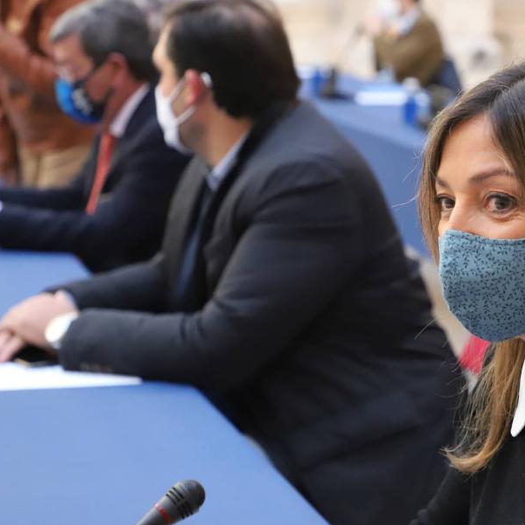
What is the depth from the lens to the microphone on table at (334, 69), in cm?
640.2
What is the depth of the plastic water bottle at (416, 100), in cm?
539.5
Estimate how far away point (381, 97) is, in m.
6.57
